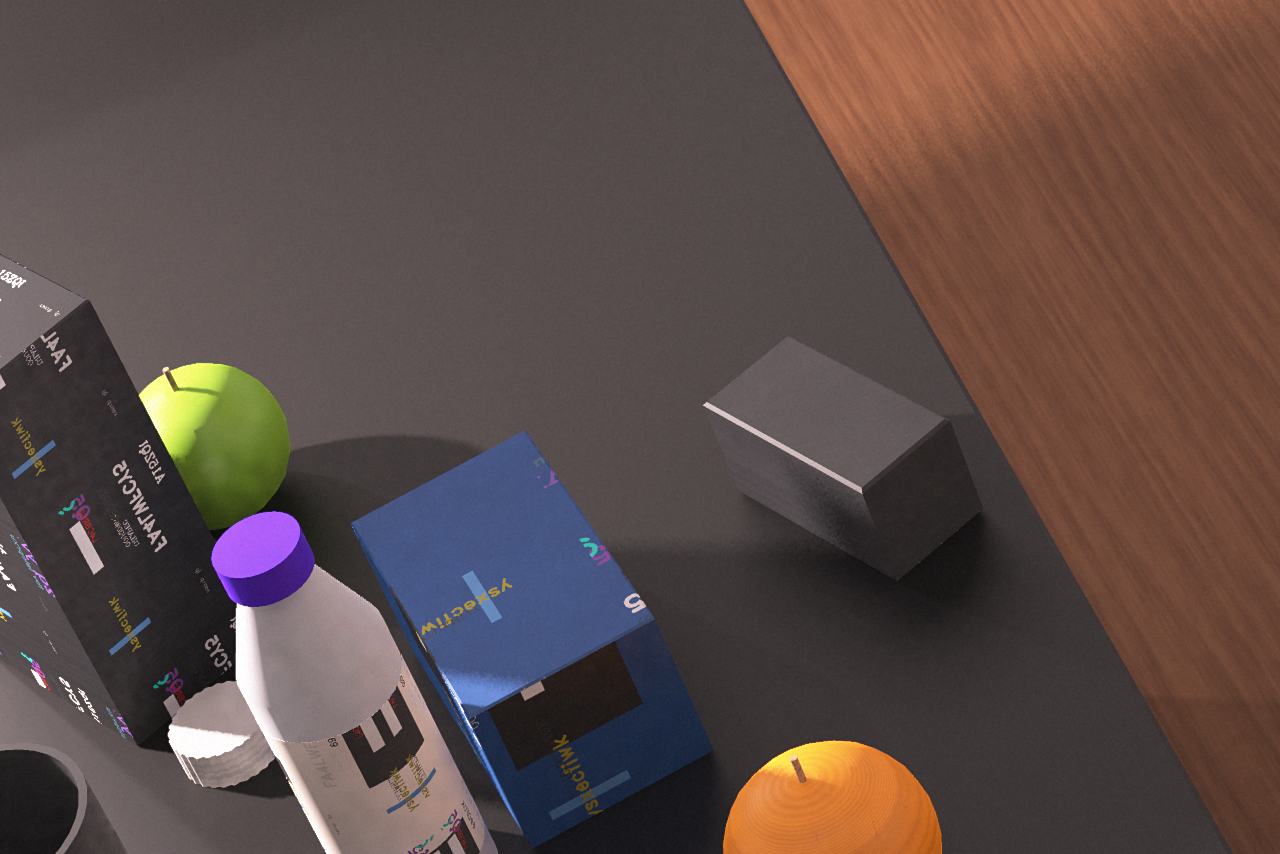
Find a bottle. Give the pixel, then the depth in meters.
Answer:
(340,703), 1.500 meters

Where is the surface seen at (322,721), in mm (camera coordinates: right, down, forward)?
(-101, 94, 1502)

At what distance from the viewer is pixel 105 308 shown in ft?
6.234

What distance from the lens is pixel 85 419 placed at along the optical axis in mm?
1623

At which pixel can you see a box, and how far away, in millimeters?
[532,638], 1559 millimeters

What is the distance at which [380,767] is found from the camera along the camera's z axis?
151.9 cm

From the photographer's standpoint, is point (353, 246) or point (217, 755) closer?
point (217, 755)

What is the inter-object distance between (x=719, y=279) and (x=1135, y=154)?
116.3 centimetres

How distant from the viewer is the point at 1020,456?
272.8 cm

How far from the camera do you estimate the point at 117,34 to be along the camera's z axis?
205.5cm

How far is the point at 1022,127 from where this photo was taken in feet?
9.724

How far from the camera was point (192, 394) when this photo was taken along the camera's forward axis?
5.694 ft

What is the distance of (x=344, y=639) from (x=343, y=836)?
78 mm

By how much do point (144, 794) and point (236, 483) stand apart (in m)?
0.131

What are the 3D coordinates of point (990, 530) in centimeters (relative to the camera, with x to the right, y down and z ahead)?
(12.1, 3.6, 162.5)

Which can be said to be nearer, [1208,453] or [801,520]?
[801,520]

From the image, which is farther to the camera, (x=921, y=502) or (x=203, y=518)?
(x=203, y=518)

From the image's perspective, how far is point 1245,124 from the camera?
9.490ft

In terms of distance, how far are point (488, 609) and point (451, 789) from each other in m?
0.066
